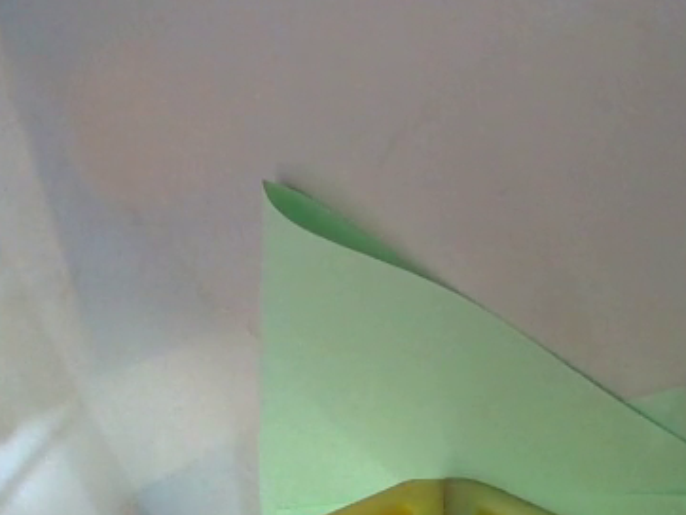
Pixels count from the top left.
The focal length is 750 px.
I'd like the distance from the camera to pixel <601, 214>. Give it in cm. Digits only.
6.3
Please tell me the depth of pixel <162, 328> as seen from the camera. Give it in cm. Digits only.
16.4
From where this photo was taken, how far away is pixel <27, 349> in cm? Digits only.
29.6
